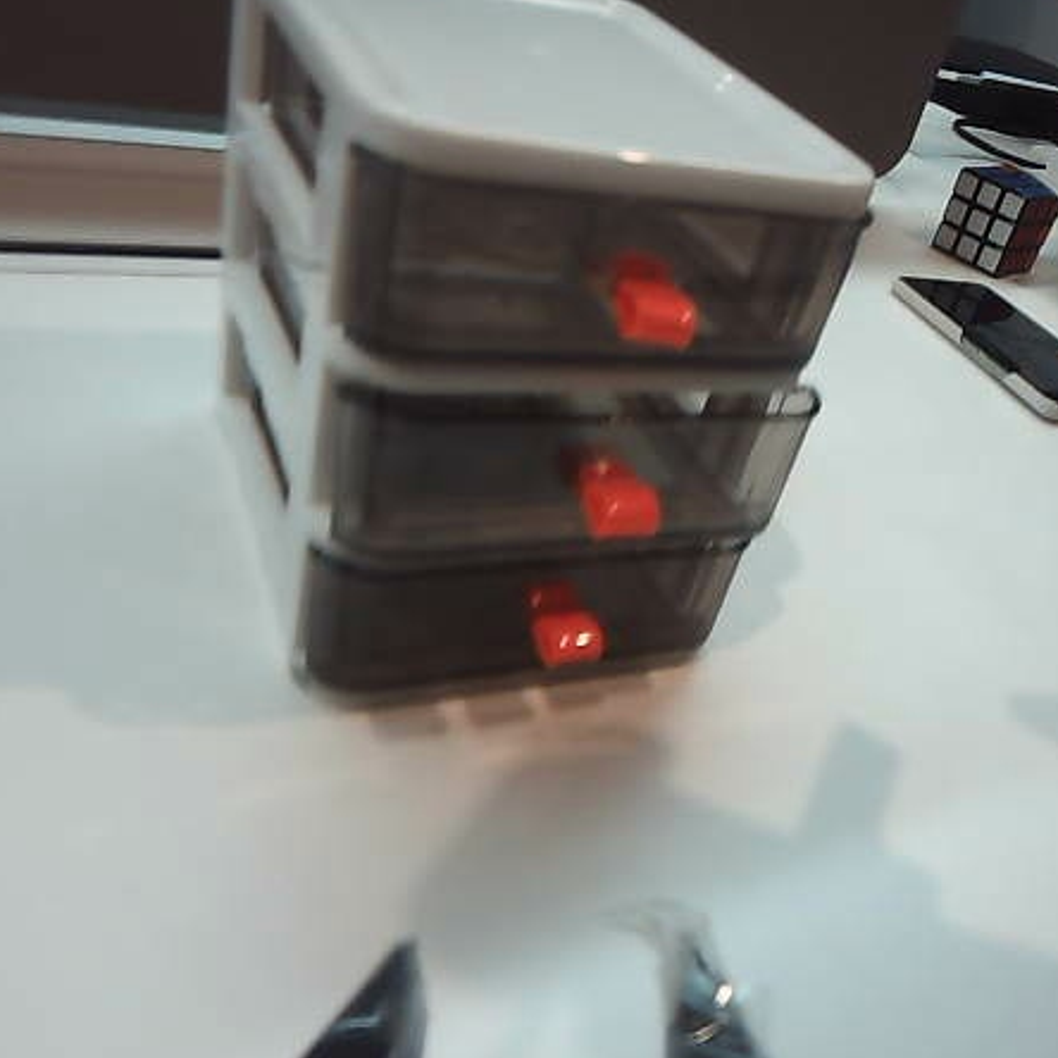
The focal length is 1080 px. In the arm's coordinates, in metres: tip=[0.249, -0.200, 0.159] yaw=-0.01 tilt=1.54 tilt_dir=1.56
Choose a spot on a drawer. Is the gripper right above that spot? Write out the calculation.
Drawer: pixel (518, 361)
Where the gripper would land: below the picture
Error right in the picture ≈ -0.023 m
Error up in the picture ≈ 0.177 m
Picture right, in the arm's axes = (cos(yaw), sin(yaw)) = (cos(-0.01), sin(-0.01)) = (1.000, -0.010)
Picture up, in the arm's axes = (-sin(yaw), cos(yaw)) = (0.010, 1.000)
Move = error right · picture right + error up · picture up = -0.023 · (1.000, -0.010) + 0.177 · (0.010, 1.000) = (-0.021, 0.177) m
Goal = tip + move = (0.249, -0.200) + (-0.021, 0.177) = (0.228, -0.023) m
Length of the move = √((-0.021)² + 0.177²) = 0.178 m
Lined up (within 0.02 m)? 0.178 ≥ 0.02, so no
